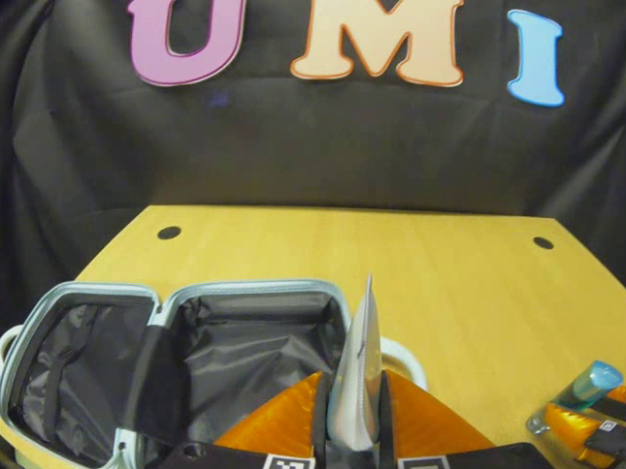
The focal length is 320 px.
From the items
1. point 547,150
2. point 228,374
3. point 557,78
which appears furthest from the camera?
point 547,150

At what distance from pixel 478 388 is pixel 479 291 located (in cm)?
20.3

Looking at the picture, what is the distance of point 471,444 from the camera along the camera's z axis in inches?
2.49

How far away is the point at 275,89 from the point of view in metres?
0.531

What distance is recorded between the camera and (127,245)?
1.915 feet

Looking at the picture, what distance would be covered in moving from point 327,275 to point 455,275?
0.720ft

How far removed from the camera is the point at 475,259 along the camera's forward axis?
0.525 metres

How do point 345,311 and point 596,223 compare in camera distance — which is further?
point 596,223

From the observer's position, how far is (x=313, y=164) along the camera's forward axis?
2.083 ft

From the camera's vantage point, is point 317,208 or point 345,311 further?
point 317,208

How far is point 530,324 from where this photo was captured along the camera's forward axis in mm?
368

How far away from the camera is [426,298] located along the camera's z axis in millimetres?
441

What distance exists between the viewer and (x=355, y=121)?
570 mm

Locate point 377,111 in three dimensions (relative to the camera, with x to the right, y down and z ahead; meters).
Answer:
(0.118, -0.274, 0.555)

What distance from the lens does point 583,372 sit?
188 mm

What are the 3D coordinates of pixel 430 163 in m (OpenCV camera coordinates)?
(0.250, -0.178, 0.621)

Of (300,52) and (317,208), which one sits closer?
(300,52)

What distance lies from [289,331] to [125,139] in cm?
61.6

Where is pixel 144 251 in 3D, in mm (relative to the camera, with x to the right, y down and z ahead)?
(-345, 35, 565)

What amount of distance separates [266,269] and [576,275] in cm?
61.2

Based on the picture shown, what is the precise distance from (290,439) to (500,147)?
715 mm

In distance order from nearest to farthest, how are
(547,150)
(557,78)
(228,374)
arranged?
(228,374) < (557,78) < (547,150)

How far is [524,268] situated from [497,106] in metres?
0.395
